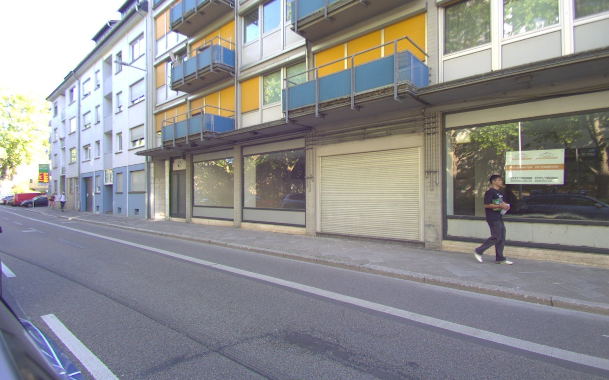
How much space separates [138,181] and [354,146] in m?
16.1

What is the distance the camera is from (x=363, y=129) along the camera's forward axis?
9.26 metres

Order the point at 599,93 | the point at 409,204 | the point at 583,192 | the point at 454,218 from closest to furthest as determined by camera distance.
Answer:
the point at 599,93, the point at 454,218, the point at 409,204, the point at 583,192

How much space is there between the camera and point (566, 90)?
6.28 meters

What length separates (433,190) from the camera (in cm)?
791

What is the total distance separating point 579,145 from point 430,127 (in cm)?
653

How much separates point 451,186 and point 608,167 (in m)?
14.0

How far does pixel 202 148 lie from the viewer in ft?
49.4

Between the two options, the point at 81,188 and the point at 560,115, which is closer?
the point at 560,115

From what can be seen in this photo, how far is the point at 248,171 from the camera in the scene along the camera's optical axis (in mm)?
13353

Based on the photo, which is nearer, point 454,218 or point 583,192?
point 454,218

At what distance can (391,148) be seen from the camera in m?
8.74

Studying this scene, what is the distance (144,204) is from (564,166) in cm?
1972

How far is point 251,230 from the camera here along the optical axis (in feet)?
40.7

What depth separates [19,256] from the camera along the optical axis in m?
8.16

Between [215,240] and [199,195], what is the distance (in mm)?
6224

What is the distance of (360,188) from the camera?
9.43 m

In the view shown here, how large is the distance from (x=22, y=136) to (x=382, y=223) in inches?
3543

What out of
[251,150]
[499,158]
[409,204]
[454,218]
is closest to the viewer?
[454,218]

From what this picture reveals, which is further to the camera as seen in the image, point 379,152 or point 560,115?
point 379,152

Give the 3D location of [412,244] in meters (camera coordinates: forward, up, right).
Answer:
(8.31, -1.43, 2.96)

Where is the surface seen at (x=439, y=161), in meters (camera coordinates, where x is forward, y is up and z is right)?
(7.78, 0.67, 3.45)

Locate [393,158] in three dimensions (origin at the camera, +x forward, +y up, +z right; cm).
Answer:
(872, 82, 259)
